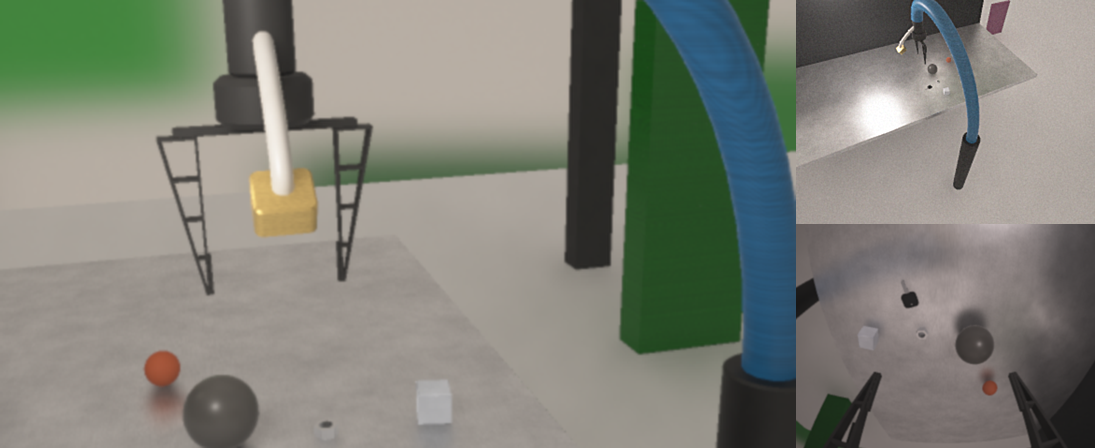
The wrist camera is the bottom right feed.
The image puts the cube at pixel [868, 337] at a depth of 27.6 centimeters.
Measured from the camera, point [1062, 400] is 48.8 centimeters away.
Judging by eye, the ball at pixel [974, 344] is 24.7 centimeters from the camera.
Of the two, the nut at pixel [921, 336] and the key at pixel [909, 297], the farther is the nut.
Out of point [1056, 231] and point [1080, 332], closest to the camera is point [1056, 231].
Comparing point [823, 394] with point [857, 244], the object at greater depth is point [823, 394].
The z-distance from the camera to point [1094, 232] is 17.6 centimeters.
